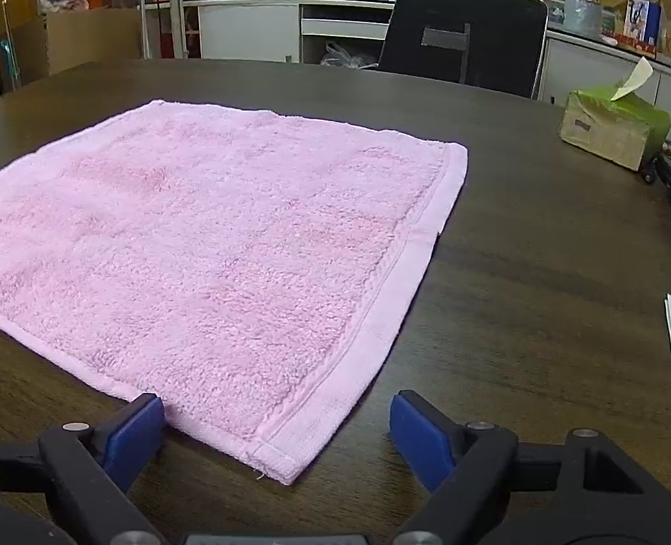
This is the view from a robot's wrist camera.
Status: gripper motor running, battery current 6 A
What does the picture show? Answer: A pink towel lies flat on a dark wooden table, with a gripper's two blue-padded fingers in front of it.
How far is the green tissue box located at 613,125 located from the spot at 604,42 (millimeters)? Roughly is fine. Leave out the unit. Answer: 1271
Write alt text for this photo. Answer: Pink towel spread on a dark table in front of an open black and blue gripper.
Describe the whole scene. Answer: A pink cloth is spread out on a dark wooden table, and a black gripper with blue pads reaches in from the bottom edge. A green tissue box sits on the right side of the table. Behind it are a black chair back, pale cabinets and some clutter.
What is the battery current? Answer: The battery current is 6 A.
What depth would a depth sensor at the camera report for the spot at 41,307 (millimeters)? Roughly is fine. Leave out the unit. Answer: 190
